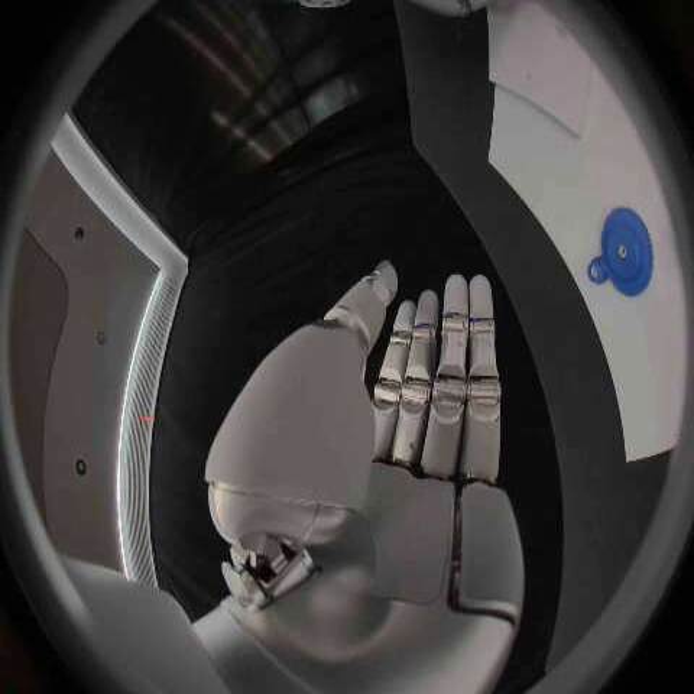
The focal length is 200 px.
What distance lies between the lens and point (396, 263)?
730 mm

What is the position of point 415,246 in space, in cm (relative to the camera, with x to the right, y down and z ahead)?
(26.3, -33.4, 74.9)

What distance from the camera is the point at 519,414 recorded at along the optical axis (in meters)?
0.441

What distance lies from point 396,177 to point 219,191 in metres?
1.176

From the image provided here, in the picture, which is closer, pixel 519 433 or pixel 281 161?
pixel 519 433

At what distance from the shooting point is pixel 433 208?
30.47 inches

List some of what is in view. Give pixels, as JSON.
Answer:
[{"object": "blue disc", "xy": [625, 255]}]

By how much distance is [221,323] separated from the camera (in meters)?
0.934

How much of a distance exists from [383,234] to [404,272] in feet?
0.595

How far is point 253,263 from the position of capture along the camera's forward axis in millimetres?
968

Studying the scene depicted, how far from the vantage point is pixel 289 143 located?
92.9cm

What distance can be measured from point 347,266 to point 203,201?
121.5cm

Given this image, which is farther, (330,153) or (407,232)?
(330,153)

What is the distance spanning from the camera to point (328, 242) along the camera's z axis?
0.862 m

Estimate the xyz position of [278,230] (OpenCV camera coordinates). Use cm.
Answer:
(-40.4, -51.9, 97.8)

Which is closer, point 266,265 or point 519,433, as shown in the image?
point 519,433

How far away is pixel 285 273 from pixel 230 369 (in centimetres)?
45.2

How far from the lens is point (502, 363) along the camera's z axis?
1.843 feet
